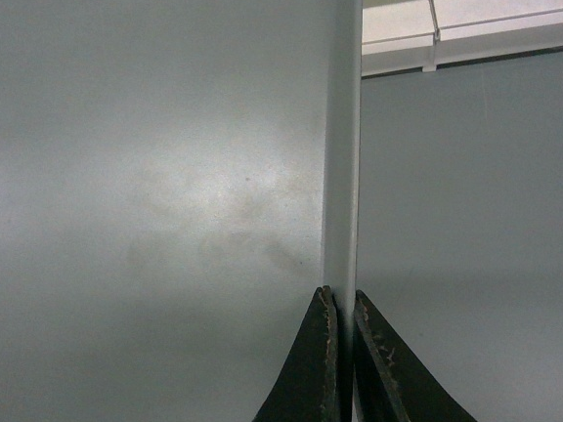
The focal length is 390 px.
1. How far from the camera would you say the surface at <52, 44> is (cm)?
14.1cm
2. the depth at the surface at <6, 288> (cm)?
12.4cm
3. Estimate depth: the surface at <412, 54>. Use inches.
42.7in
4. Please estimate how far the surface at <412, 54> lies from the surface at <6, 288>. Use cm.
115.8cm
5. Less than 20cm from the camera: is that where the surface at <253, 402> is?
yes
